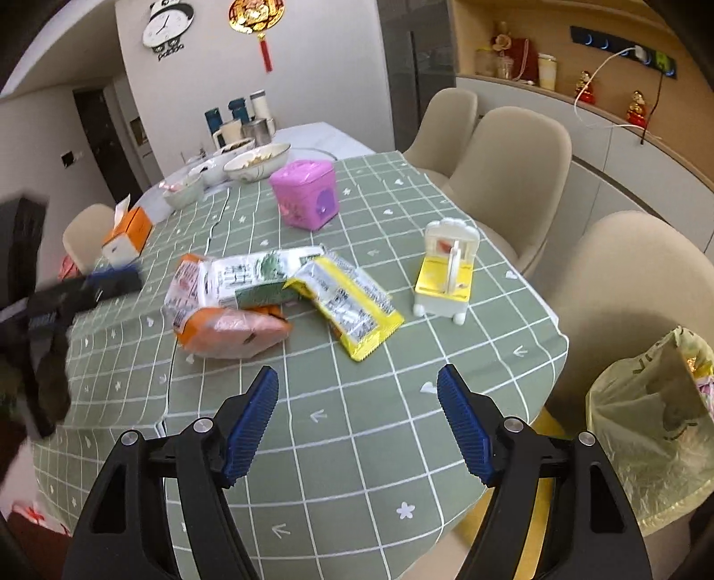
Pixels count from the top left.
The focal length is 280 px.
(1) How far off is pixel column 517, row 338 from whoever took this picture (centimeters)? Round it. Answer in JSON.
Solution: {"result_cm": 24}
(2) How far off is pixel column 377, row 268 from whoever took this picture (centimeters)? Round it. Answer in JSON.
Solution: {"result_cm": 33}
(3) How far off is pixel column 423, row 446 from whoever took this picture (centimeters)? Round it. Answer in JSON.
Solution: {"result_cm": 19}
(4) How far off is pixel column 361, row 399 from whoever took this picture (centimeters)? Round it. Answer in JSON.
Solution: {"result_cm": 23}
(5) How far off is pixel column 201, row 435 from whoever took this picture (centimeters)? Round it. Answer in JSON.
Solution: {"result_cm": 6}
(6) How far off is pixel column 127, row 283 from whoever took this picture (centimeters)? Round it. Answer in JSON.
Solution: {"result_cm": 15}
